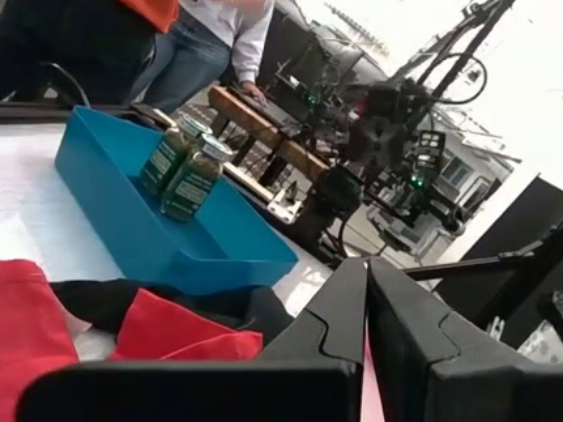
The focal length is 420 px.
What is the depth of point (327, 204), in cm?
76.1
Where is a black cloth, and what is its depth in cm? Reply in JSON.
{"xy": [107, 307], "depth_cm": 31.3}
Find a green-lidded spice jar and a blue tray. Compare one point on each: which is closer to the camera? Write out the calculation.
Green-lidded spice jar: at (197, 175), depth ≈ 52.1 cm
Blue tray: at (145, 241), depth ≈ 37.0 cm
Compare the depths: 37.0 < 52.1
Closer: blue tray
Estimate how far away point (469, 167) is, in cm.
420.5
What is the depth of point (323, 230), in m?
0.771
